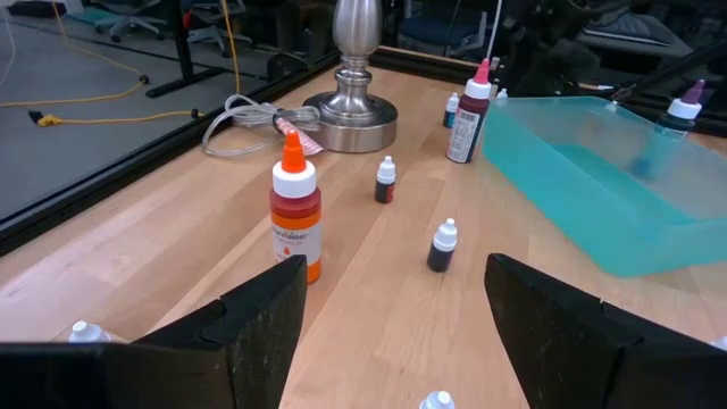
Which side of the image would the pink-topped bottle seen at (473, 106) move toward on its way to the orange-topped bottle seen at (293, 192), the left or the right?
Left
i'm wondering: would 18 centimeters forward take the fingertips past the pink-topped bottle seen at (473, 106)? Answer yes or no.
No
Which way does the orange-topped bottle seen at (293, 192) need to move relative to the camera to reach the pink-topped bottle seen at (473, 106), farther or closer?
Farther
